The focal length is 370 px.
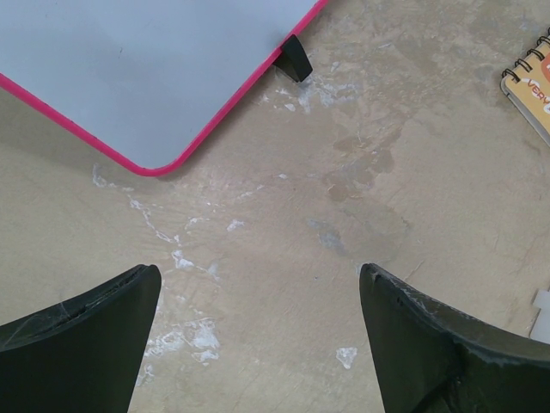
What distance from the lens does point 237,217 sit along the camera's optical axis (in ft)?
0.92

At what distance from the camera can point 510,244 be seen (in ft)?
0.95

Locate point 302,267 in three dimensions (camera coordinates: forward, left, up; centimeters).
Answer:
(28.2, -2.1, -4.6)

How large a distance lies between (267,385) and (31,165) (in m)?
0.24

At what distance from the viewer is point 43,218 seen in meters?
0.28

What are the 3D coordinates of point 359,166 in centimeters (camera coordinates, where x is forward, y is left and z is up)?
(28.4, -6.5, 3.1)

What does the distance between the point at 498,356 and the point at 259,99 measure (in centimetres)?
25.0

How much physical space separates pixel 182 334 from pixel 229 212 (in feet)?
0.33

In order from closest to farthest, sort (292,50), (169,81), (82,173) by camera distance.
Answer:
1. (169,81)
2. (292,50)
3. (82,173)

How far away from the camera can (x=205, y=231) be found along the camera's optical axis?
0.28 m

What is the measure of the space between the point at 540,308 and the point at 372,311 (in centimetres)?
23.8

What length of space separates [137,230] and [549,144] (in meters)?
0.33

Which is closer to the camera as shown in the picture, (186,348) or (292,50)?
(292,50)

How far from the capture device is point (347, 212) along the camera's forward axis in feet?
0.93

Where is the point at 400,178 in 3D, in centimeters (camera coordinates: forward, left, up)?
(28.5, -9.7, 2.2)

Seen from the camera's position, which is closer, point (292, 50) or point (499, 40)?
point (292, 50)

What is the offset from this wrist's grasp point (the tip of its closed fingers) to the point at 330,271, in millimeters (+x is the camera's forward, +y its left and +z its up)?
(135, -49, -23)

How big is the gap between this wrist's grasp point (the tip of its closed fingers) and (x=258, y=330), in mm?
150

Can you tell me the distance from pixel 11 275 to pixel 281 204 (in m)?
0.21

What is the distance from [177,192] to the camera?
0.28 m

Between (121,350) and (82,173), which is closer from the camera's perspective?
(121,350)

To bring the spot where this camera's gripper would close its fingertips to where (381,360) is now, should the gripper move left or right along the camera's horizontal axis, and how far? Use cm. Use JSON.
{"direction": "right", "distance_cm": 4.2}

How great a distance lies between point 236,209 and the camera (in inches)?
11.03

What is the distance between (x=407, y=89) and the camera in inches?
11.21

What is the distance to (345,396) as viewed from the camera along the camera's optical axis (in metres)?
0.28

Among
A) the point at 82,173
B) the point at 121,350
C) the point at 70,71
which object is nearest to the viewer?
the point at 121,350

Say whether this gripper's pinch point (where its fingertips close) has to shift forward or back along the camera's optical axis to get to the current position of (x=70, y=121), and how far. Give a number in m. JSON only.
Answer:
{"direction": "forward", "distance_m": 0.057}
